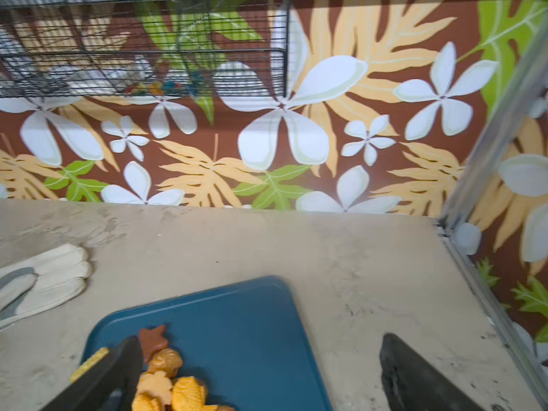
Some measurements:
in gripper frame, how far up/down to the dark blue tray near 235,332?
22.0 cm down
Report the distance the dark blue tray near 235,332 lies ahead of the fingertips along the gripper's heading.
17.9 cm
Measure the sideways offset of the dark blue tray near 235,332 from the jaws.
3.6 cm left
